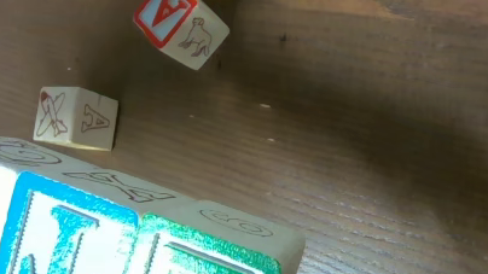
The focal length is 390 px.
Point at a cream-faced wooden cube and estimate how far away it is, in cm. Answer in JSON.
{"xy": [184, 29], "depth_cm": 18.5}
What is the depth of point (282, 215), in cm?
18.7
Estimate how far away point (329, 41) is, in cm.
18.7
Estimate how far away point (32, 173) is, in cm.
8.3
